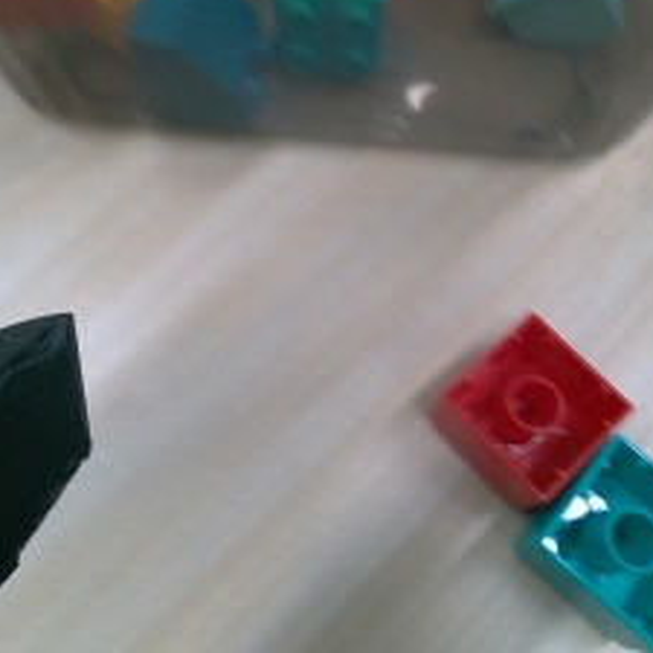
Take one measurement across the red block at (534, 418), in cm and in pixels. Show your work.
Physical size ≈ 3.2 cm
Opposite edges: (476, 360), (583, 467)
Size in pixels = √((583 − 476)² + (467 − 360)²) = 151 px
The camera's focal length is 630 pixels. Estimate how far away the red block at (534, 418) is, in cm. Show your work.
Distance = focal length × physical size / size in pixels = 630 × 3.2 / 151 = 13.4 cm
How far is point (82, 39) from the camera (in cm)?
15.8
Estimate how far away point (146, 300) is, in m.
0.17
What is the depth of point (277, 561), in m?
0.15
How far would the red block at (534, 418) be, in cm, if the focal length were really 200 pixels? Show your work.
Distance = focal length × physical size / size in pixels = 200 × 3.2 / 151 = 4.2 cm
